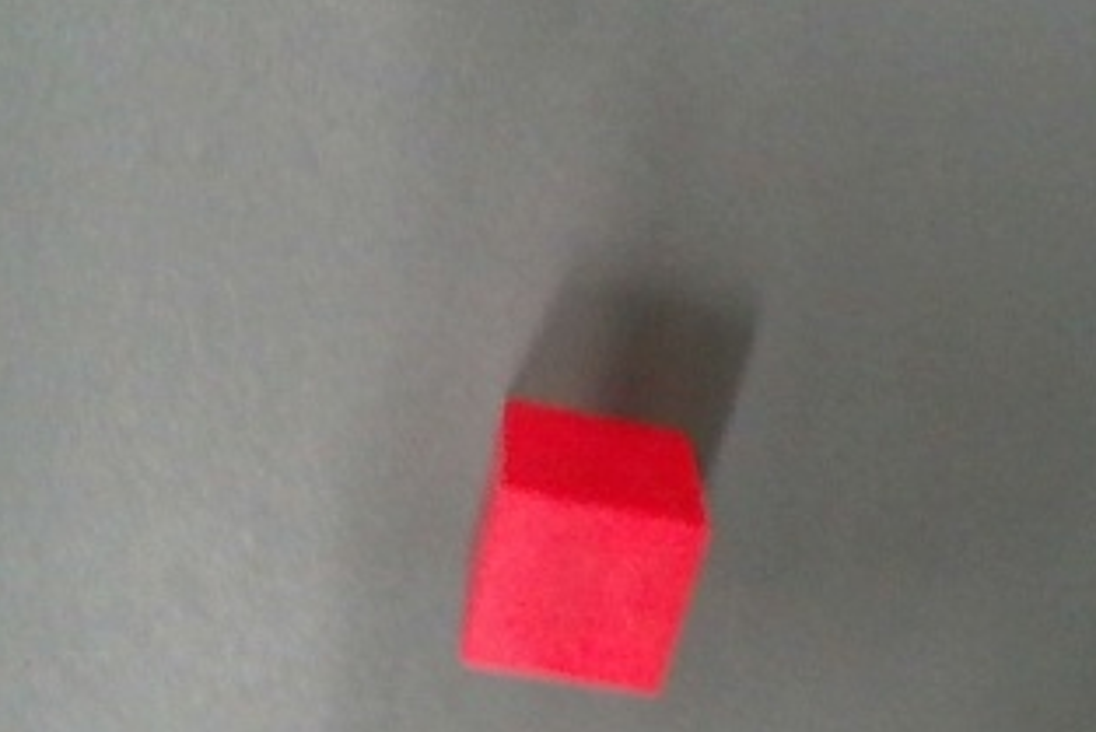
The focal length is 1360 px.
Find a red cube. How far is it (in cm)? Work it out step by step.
Pixel: (597, 520)
Endpoints: (566, 680), (614, 418)
Size in the image = √((614 − 566)² + (680 − 418)²) = 266 px
Actual size ≈ 4.7 cm
Depth = focal length × actual size ÷ size in the image = 1360 × 4.7 ÷ 266 = 24.0 cm
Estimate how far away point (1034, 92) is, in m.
0.23
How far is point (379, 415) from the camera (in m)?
0.25
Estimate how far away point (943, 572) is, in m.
0.27
